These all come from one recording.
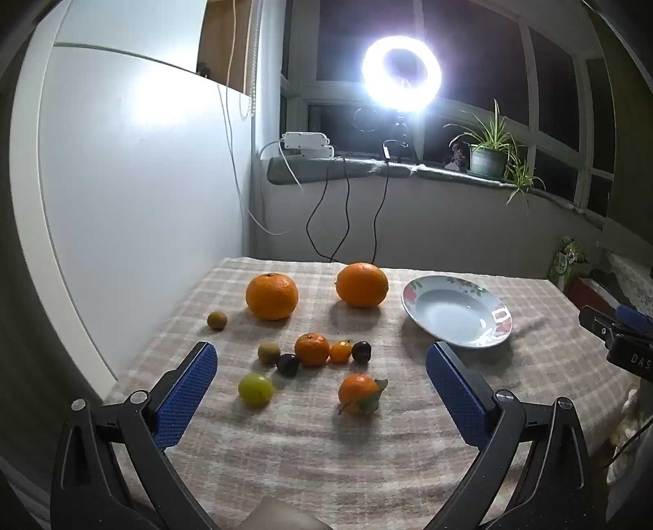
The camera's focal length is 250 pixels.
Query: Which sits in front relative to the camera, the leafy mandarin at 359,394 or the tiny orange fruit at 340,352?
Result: leafy mandarin
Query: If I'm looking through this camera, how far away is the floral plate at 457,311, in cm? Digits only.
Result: 35.3
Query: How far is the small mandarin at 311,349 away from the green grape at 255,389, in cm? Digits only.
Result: 7.8
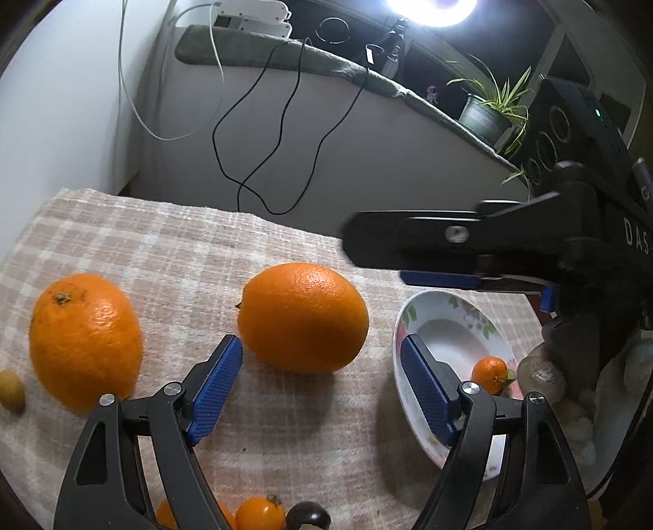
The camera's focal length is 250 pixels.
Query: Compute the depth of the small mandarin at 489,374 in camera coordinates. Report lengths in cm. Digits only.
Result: 17.5
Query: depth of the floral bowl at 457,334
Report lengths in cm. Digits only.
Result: 22.0
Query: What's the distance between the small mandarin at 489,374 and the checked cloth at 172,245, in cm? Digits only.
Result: 29.6
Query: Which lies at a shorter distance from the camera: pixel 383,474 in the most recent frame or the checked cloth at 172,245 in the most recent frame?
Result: pixel 383,474 in the most recent frame
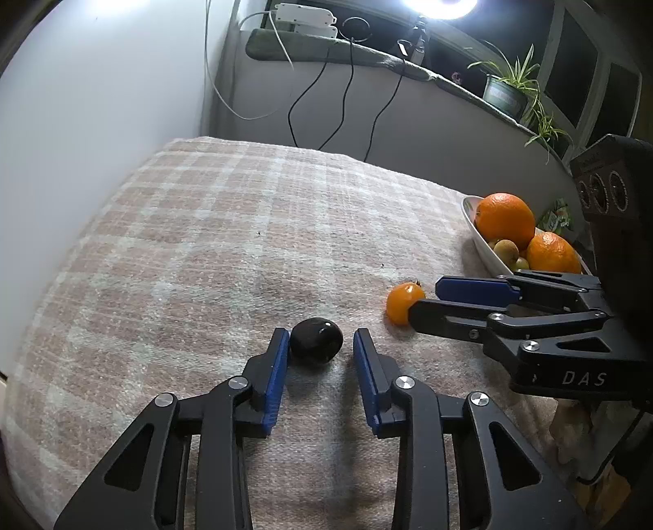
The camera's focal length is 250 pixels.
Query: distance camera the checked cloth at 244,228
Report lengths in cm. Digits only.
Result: 17.6
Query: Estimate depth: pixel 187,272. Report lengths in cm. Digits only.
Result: 13.7
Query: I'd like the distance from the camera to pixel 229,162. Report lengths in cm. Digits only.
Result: 24.1
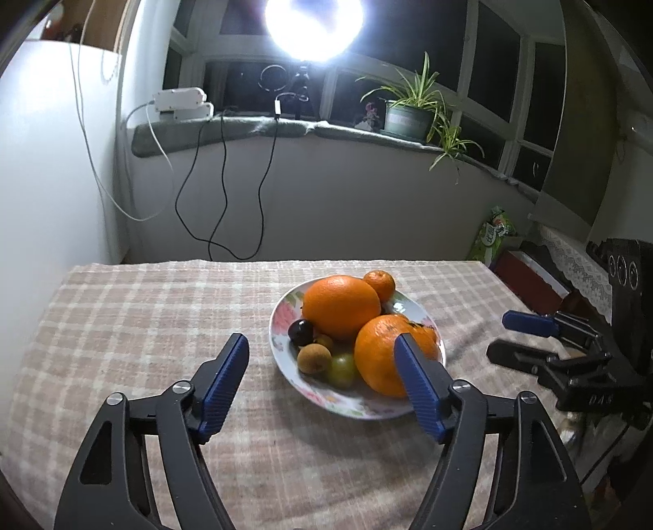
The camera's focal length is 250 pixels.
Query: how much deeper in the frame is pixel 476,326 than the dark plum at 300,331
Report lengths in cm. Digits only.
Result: 9.1
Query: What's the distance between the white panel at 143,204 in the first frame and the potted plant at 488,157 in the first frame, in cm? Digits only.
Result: 93.3
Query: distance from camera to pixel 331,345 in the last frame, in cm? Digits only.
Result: 22.1
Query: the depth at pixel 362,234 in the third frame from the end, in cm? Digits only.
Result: 8.0
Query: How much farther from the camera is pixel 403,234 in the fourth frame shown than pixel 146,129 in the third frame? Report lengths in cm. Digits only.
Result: 53.6
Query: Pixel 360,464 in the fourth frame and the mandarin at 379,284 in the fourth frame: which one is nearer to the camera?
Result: pixel 360,464 in the fourth frame
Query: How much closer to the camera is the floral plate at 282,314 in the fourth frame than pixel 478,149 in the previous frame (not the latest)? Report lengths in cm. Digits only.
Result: 30.6
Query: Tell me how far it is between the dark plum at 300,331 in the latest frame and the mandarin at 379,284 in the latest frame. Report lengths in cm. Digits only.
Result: 10.1
